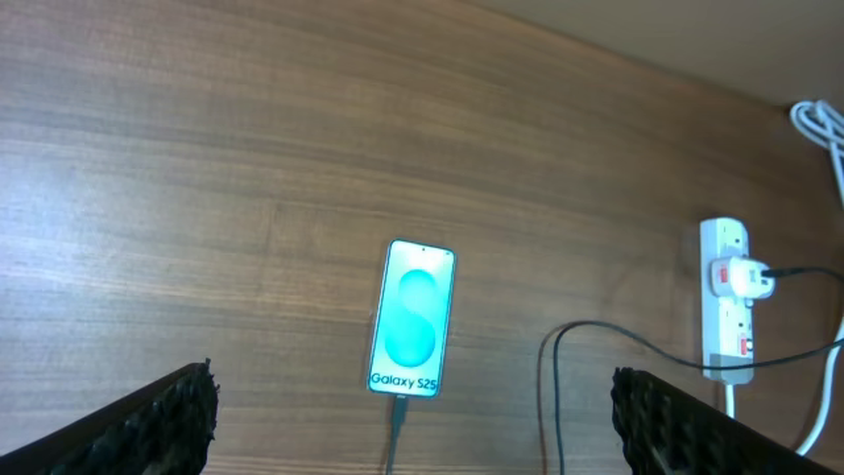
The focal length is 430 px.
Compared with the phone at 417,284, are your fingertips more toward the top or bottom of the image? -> The fingertips are nearer the bottom of the image than the phone at 417,284.
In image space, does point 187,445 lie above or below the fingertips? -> Point 187,445 appears below the fingertips in the photo.
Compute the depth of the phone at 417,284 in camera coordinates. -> It's about 42.7 cm away.
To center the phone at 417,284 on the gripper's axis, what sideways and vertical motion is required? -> You'd move 0.5 cm left and 15.6 cm down.
